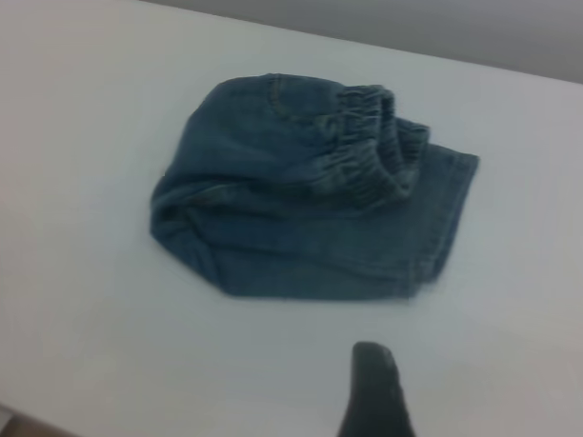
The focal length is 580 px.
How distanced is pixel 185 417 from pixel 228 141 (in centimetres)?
26.7

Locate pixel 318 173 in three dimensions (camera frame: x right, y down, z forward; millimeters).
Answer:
(24, -40, 522)

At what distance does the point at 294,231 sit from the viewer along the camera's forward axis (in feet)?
1.735

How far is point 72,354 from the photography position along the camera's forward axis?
453 mm

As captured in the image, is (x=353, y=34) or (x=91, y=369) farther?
(x=353, y=34)

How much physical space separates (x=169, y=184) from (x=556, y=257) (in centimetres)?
36.8

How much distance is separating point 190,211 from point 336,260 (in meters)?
0.140

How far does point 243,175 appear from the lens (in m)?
0.533

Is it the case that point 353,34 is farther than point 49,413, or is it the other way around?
point 353,34

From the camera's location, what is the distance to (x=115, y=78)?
27.79 inches

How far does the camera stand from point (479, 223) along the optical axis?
22.49 inches

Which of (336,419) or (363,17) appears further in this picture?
(363,17)

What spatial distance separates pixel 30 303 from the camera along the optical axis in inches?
18.98

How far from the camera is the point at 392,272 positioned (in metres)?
0.513

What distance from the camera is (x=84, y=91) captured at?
686 millimetres

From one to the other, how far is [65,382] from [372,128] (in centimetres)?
34.4

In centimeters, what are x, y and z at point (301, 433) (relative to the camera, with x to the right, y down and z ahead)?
(0.7, 15.9, 42.8)

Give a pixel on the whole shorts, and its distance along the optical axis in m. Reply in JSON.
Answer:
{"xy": [307, 193], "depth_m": 0.530}
